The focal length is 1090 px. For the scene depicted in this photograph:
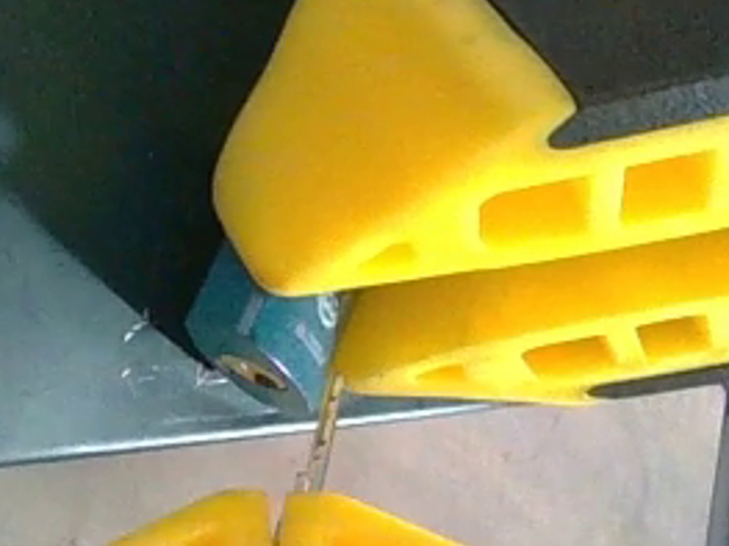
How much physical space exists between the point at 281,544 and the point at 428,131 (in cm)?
3.6

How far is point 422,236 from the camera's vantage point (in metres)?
0.101

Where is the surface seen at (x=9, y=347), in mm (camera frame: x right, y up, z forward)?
(-34, -7, 104)

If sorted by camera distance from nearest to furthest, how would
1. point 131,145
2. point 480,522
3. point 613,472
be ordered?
point 131,145 → point 480,522 → point 613,472

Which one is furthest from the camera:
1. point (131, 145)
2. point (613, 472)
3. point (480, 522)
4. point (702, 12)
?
point (613, 472)

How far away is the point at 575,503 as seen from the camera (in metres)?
0.388

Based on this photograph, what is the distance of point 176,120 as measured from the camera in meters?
0.114

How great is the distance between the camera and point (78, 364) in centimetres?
11.1

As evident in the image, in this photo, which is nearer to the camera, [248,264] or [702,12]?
[702,12]

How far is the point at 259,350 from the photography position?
11.3 cm

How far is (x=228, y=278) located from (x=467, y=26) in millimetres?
40

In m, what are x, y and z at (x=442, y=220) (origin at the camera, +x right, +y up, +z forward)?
(0.007, 0.005, 0.099)

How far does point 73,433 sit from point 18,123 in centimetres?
3.4

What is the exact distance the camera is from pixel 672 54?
0.284 feet

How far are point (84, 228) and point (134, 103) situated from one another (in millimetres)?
14

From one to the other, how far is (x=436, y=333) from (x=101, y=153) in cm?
4.4

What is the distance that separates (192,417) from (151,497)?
126mm

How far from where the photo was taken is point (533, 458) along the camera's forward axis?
385 mm

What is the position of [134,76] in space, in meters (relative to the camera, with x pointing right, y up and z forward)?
(-0.024, 0.020, 0.109)

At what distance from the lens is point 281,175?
10.8 cm

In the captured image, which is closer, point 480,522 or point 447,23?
point 447,23

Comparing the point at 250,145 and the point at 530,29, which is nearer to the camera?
the point at 530,29

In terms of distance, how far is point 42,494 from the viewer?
0.735 ft
